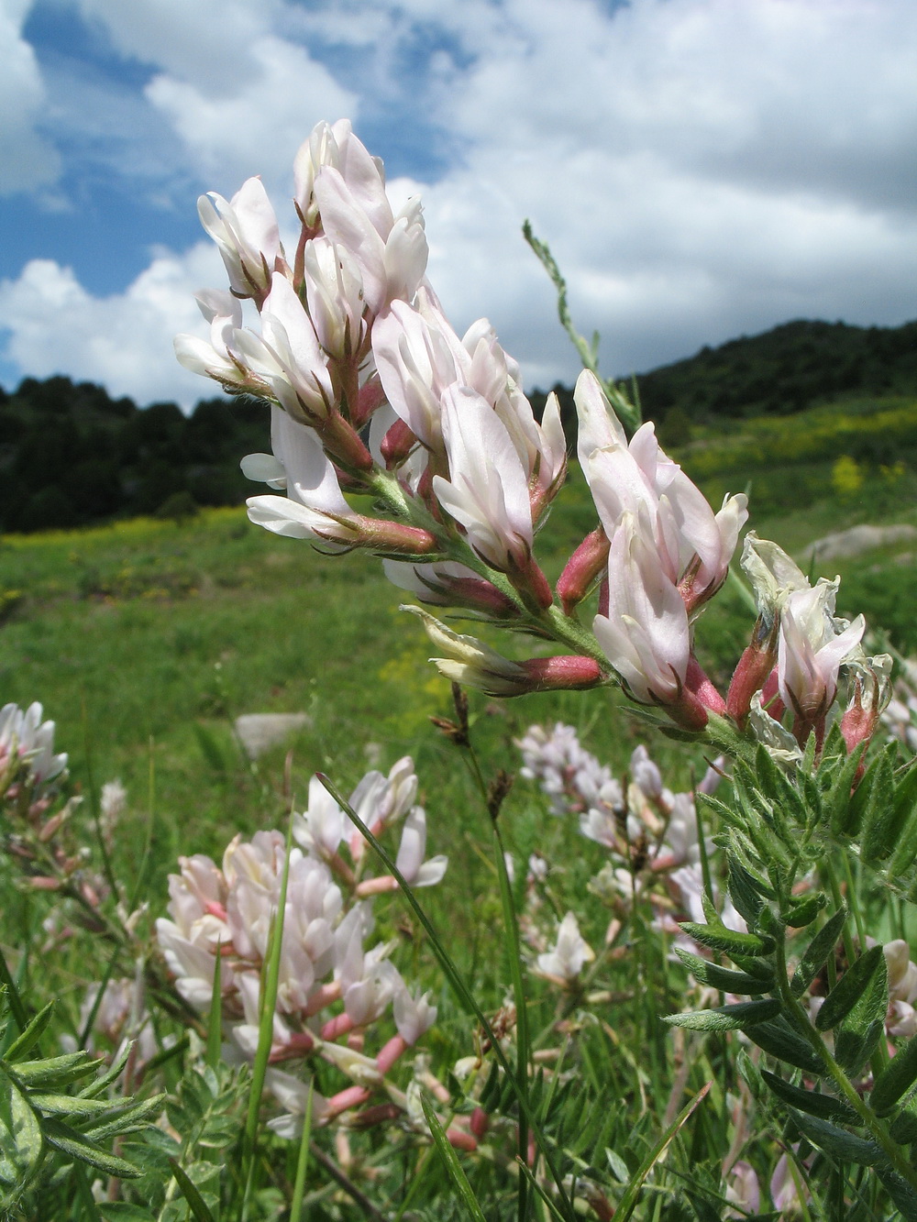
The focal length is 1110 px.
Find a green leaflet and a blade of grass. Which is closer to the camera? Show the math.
Green leaflet: at (728, 1016), depth ~ 12.1 cm
Blade of grass: at (264, 1026), depth ~ 17.5 cm
Comparison: 12.1 < 17.5
Answer: green leaflet
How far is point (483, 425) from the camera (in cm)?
14.5
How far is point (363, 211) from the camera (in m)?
0.164
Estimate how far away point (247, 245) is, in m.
0.173
